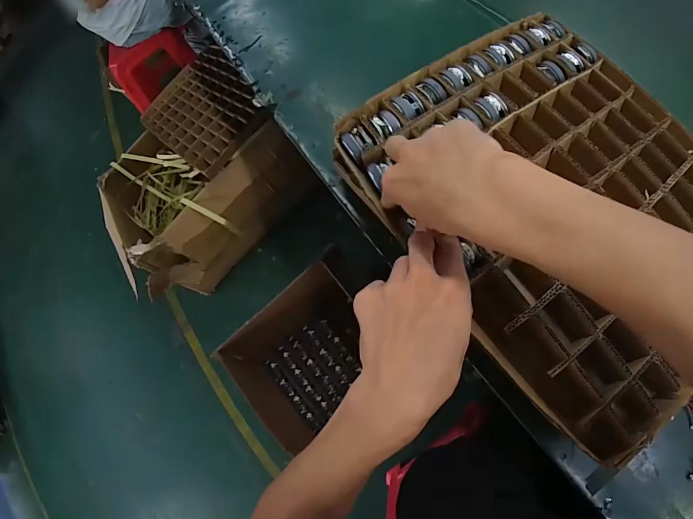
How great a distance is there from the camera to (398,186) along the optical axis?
0.913 ft

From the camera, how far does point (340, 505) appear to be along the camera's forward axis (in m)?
0.263

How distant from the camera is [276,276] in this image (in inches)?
50.18

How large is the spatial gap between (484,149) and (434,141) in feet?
0.181

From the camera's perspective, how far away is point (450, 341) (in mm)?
260

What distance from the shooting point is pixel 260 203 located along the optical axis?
108.1 cm

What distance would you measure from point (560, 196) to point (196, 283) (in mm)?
1170

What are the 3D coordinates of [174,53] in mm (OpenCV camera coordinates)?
(-691, -761, 1240)

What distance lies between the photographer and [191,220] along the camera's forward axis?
97.8 cm

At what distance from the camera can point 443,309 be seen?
26.4 centimetres

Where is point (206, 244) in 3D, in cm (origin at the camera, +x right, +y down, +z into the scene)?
(-38.4, -4.4, 102.5)

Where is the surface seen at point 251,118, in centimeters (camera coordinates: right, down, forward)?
(-25.0, -34.9, 92.7)

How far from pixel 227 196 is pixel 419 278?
0.821 meters

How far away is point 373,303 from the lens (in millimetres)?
281

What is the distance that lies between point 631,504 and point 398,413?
1.113 ft

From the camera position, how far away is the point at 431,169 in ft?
0.820
